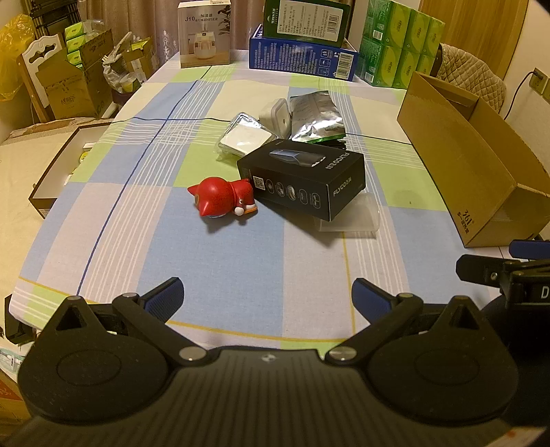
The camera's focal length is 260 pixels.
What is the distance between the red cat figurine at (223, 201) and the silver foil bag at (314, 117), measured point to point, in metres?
0.207 metres
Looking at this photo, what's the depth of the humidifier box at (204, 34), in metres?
0.517 metres
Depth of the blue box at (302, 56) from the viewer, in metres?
0.556 metres
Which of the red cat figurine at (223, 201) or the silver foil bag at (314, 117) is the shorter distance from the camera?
the red cat figurine
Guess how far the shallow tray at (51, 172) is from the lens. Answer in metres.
0.566 metres
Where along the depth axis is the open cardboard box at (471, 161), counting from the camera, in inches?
10.8 inches
